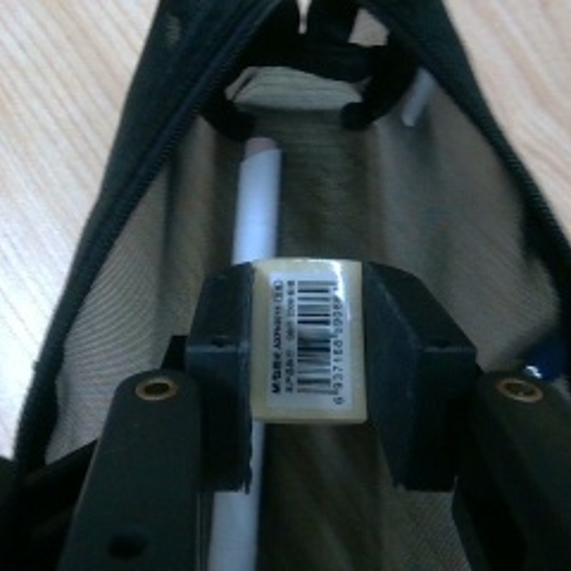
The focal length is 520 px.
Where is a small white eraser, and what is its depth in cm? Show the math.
Position in the image: (308, 346)
Endpoints: (308, 260), (308, 422)
Size in the image = 422 - 260 = 162 px
Actual size ≈ 3.4 cm
Distance from the camera = focal length × actual size / size in the image = 520 × 3.4 / 162 = 10.9 cm
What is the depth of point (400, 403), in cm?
8.0
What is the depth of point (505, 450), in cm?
6.2
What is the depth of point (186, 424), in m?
0.07
